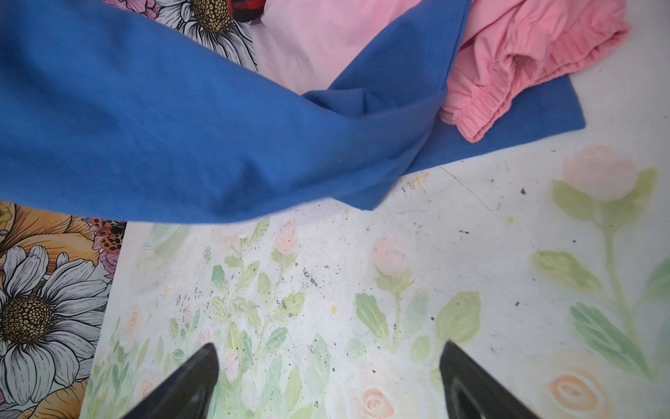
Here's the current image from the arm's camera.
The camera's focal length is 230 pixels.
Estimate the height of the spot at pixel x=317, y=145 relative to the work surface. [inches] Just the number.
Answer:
5.6
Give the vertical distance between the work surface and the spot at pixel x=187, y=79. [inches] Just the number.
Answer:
8.5
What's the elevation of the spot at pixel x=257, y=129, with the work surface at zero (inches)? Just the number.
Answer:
6.9
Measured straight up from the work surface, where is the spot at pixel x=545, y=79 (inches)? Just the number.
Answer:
0.7
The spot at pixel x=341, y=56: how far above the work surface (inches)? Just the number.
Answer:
3.5
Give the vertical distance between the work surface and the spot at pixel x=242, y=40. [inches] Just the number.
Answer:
1.9
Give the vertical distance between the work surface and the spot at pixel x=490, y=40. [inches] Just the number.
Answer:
3.0
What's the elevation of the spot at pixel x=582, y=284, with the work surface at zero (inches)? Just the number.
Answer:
0.0
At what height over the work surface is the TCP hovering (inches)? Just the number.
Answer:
6.7
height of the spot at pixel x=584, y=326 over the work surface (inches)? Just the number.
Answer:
0.0
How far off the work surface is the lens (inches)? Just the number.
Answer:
10.2
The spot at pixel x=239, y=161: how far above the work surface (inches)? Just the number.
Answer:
6.6
